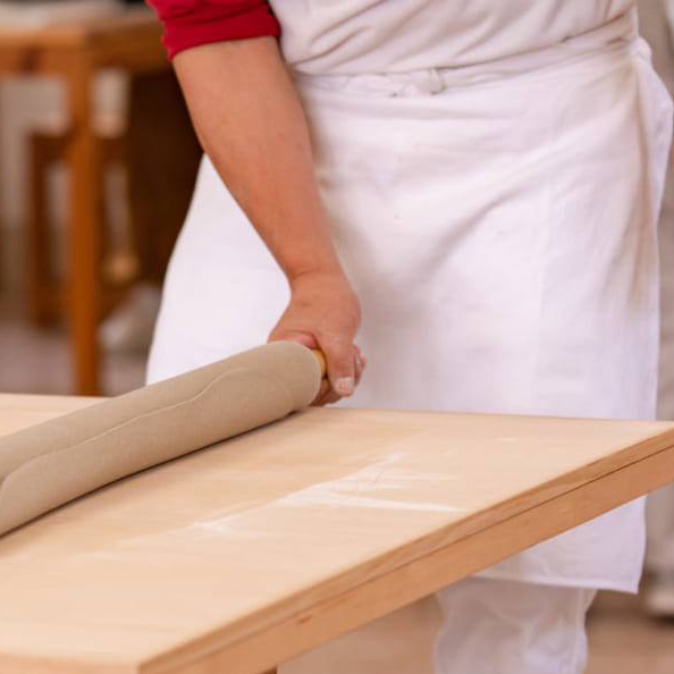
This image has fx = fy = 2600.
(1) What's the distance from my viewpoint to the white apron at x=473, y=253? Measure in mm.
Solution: Roughly 2466 mm.
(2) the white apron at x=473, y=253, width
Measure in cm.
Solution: Roughly 49.1 cm.
